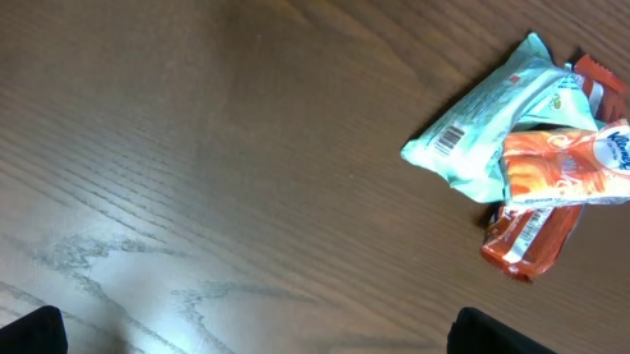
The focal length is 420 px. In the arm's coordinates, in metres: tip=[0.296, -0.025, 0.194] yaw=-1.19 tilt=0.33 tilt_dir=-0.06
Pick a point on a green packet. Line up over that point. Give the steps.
Green packet: pixel (529, 95)
Where the gripper would land: (212, 187)
Gap right in the image ≈ 0.199 m
Gap up in the image ≈ 0.066 m
Image right, in the arm's axes = (cos(yaw), sin(yaw)) = (cos(-1.19), sin(-1.19)) = (0.372, -0.928)
Image up, in the arm's axes = (-sin(yaw), cos(yaw)) = (0.928, 0.372)
Move = gap right × image right + gap up × image up = 0.199 × (0.372, -0.928) + 0.066 × (0.928, 0.372) = (0.135, -0.160) m
New position = tip + move = (0.296, -0.025) + (0.135, -0.160) = (0.431, -0.185) m
Length of the move = √(0.135² + (-0.160)²) = 0.209 m
Lined up before the move (within 0.02 m)? 0.209 ≥ 0.02, so no
